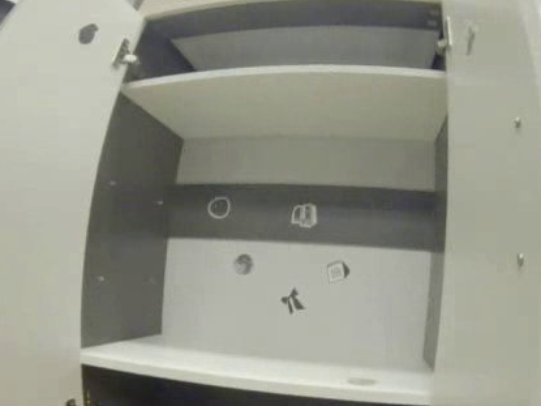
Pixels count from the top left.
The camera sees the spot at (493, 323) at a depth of 23.0cm.
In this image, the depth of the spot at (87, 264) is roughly 54.5cm.
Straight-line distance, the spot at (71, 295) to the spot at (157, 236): 26.9cm.
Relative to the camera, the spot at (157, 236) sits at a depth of 75.7cm.
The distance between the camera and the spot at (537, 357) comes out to 15.4cm.
